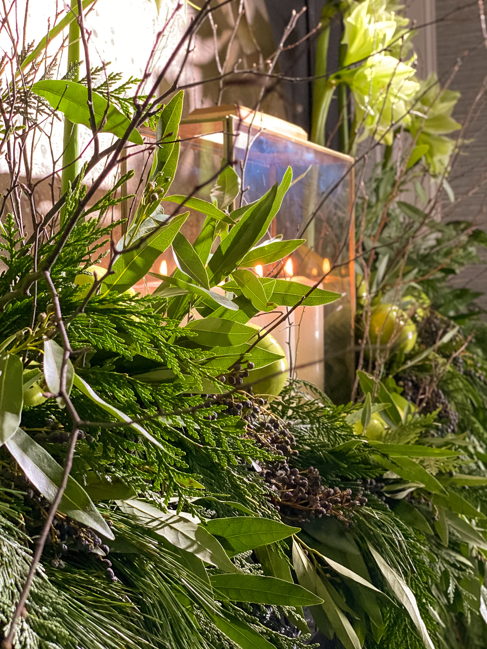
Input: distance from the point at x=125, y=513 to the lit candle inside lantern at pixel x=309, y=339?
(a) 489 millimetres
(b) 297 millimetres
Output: a
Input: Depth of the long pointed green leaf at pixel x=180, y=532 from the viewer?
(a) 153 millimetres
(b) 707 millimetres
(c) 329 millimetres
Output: b
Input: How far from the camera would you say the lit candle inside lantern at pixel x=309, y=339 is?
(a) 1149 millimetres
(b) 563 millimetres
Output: a
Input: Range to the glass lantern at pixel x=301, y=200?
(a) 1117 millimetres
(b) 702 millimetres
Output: a
